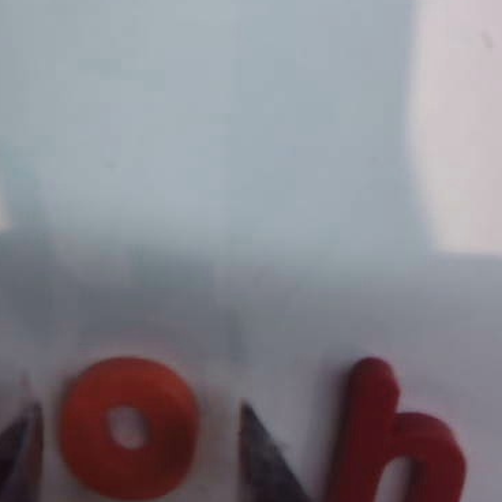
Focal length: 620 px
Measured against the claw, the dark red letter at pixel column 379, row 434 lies right.
